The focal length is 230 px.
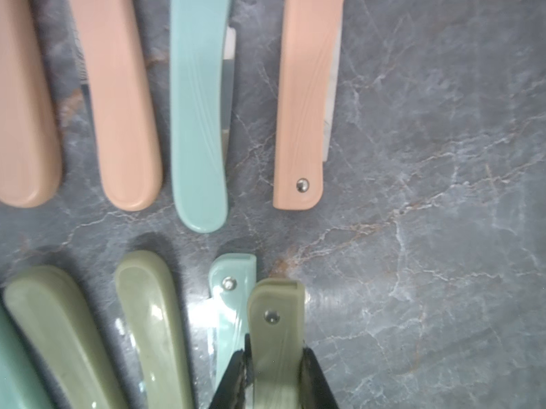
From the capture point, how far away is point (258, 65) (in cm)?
9.7

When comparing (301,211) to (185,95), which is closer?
(185,95)

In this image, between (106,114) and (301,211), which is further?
(301,211)

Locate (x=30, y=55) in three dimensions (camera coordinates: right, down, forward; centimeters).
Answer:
(-9.1, -5.2, 8.5)

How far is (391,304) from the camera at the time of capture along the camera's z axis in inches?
5.18

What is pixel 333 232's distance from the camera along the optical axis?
0.386 ft

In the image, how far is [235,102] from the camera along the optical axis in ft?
0.324

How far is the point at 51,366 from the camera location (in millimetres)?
107

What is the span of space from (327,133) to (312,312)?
0.288 feet

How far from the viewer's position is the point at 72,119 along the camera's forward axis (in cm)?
9.2

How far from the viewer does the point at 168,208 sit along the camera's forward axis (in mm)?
104

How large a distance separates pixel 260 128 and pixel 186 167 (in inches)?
1.39

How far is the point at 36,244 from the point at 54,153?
0.039 meters

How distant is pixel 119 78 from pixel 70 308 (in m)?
0.095

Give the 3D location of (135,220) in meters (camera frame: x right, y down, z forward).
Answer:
(-0.062, 0.006, 0.103)

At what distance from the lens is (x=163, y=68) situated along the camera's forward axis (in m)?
0.093
